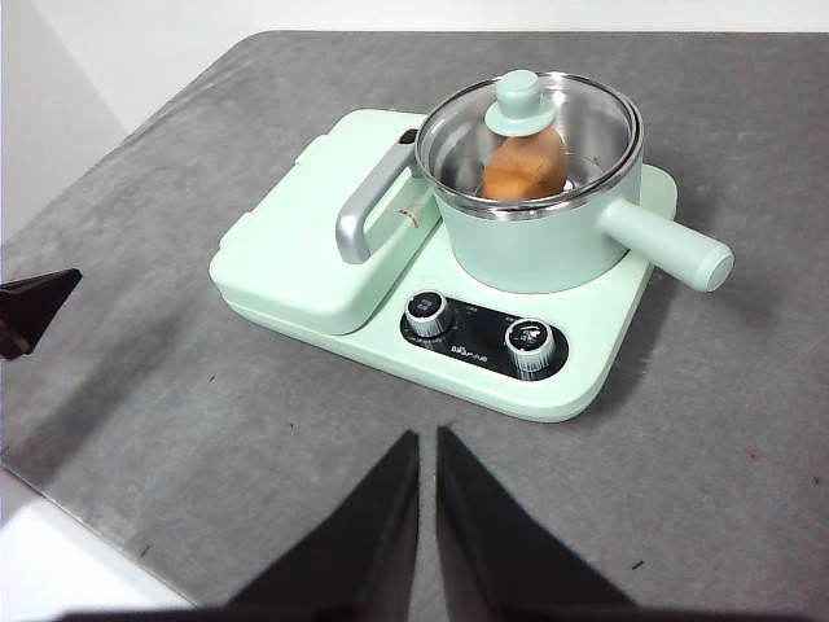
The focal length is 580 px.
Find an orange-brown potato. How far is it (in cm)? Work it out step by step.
Pixel: (527, 167)
Opposite edges: (485, 168), (566, 160)
Span in the image = √((566 - 485)² + (168 - 160)²) = 81 px
Real span ≈ 5.8 cm
Distance = focal length · real span / span in the image = 580 · 5.8 / 81 = 41.5 cm
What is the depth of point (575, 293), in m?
0.440
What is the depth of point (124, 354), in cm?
61.1
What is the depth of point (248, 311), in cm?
52.5
